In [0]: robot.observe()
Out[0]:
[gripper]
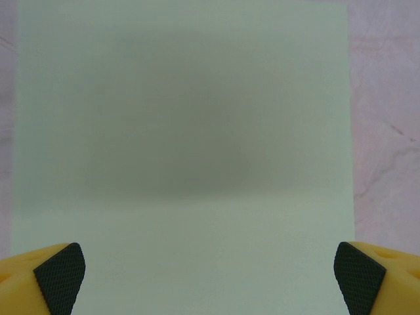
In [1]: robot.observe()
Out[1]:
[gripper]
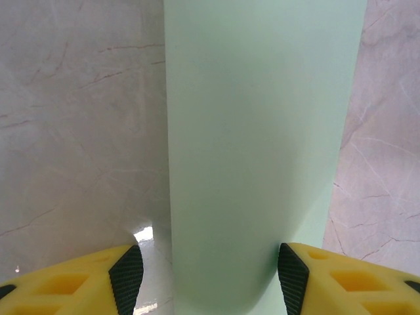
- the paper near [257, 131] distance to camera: 94 mm.
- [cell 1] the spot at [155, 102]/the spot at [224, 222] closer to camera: The spot at [155, 102].
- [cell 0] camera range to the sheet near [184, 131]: 144 mm.
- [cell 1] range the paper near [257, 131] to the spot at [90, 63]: 58 mm.
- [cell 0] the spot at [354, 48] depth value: 157 mm.
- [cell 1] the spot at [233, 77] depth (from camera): 86 mm.
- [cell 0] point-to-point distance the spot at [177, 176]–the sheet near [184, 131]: 25 mm.
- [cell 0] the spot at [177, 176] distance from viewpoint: 143 mm.
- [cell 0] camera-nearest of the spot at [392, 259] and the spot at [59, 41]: The spot at [392, 259].
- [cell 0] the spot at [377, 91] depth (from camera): 158 mm.
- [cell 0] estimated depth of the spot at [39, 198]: 135 mm.
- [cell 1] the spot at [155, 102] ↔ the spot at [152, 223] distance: 42 mm.
